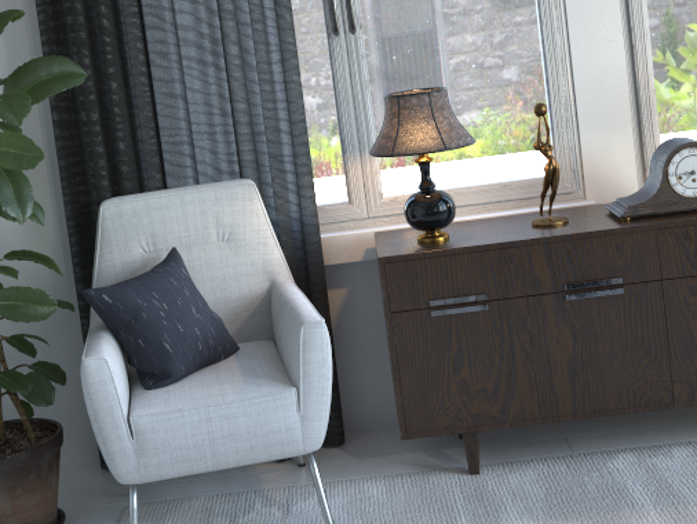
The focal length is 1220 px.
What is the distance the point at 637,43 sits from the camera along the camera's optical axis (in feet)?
11.4

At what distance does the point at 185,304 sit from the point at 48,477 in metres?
0.57

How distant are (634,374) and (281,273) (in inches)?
37.8

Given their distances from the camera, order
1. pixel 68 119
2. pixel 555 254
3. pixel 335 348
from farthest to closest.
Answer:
pixel 335 348
pixel 68 119
pixel 555 254

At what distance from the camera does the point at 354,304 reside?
3.63 m

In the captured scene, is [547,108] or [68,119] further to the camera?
[68,119]

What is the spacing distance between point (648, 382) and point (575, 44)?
984 mm

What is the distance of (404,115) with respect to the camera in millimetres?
3097

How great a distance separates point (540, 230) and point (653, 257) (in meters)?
0.29

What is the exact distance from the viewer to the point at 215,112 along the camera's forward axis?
3350 mm

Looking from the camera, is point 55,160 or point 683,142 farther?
point 55,160

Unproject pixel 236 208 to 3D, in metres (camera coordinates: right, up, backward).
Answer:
(-0.30, 0.14, -3.30)

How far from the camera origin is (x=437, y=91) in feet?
10.2

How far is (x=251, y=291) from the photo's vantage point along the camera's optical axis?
3.34 m

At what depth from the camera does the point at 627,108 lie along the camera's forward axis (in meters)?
3.53

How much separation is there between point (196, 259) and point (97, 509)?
28.5 inches

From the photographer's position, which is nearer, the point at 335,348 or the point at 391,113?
the point at 391,113

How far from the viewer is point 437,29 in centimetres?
350

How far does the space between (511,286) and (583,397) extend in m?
0.34

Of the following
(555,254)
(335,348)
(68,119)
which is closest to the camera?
(555,254)

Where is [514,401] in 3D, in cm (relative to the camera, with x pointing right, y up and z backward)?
(42, -35, -318)

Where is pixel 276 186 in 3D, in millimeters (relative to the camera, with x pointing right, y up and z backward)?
(-204, 212, -3423)

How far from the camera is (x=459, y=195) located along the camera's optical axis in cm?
356
